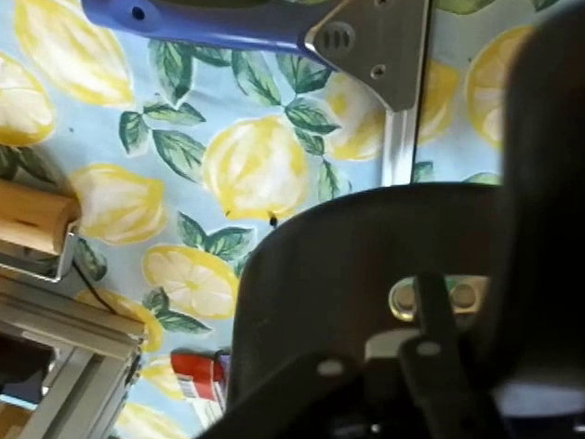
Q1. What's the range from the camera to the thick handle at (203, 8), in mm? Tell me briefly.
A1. I'd estimate 336 millimeters.

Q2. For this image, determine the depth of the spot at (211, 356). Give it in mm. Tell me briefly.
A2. It's about 561 millimeters away.

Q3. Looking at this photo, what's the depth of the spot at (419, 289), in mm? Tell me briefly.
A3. Roughly 156 millimeters.

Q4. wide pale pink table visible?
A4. no

